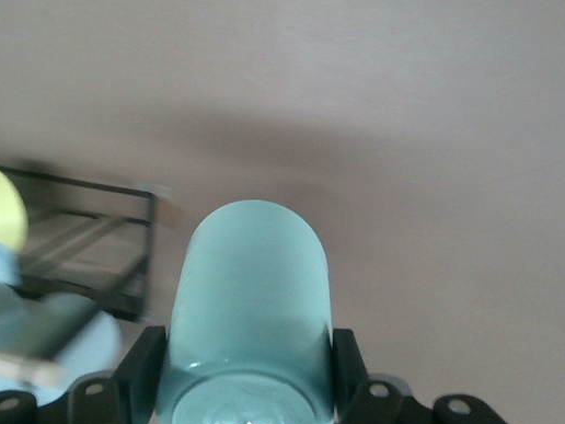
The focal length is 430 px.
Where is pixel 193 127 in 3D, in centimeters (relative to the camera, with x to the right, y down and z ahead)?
(-7.9, -7.5, 37.0)

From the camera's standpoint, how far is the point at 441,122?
1.161 ft

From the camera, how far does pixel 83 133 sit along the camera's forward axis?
37.9cm

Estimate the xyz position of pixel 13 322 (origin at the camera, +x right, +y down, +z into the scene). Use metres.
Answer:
(-0.205, 0.084, 0.323)

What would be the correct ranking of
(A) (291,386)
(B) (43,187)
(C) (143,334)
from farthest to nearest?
(B) (43,187) > (C) (143,334) > (A) (291,386)

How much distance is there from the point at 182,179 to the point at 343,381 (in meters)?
0.293

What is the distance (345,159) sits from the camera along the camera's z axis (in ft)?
1.212

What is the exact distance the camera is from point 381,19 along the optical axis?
333mm

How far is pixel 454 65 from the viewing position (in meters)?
0.340

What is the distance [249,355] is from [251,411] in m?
0.018

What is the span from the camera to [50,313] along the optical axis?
0.303 m

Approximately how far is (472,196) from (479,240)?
0.042 meters

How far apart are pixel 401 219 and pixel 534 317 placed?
161 mm

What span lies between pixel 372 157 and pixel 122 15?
0.801 feet

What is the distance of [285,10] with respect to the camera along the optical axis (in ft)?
1.104

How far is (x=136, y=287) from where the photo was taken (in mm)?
413

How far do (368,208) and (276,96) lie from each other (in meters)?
0.128

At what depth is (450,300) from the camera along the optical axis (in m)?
0.402

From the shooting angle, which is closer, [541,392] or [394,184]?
[394,184]

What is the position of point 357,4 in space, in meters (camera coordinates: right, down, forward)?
(0.060, -0.166, 0.332)

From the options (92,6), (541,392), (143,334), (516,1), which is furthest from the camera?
(541,392)

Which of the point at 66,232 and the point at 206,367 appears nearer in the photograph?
the point at 206,367

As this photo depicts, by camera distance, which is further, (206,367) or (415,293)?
(415,293)
